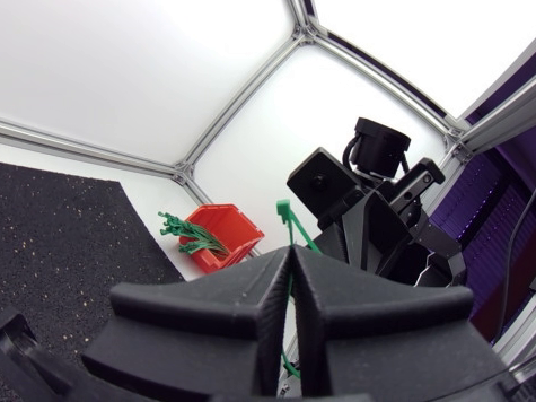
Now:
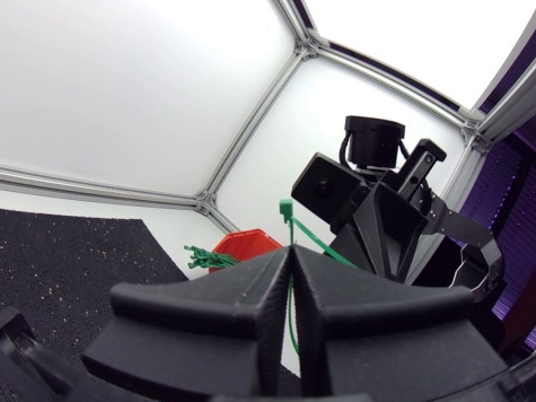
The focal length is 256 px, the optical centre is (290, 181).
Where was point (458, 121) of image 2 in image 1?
[443, 127]
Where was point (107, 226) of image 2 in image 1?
[85, 185]
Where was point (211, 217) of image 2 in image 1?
[187, 187]
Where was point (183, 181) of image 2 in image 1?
[164, 149]
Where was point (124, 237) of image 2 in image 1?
[100, 198]
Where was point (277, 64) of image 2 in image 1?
[272, 45]
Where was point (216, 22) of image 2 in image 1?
out of view
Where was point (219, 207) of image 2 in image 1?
[196, 178]
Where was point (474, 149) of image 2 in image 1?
[454, 157]
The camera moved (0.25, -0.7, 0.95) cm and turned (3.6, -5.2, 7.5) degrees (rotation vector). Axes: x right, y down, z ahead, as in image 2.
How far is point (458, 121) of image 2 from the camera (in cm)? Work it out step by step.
Same point in image 1: (443, 127)
Lens distortion: too large to triangulate
Depth by eye ≈ 68.6 cm
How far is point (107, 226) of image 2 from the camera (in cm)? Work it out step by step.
Same point in image 1: (85, 185)
Lens distortion: too large to triangulate
Depth by eye ≈ 46.5 cm
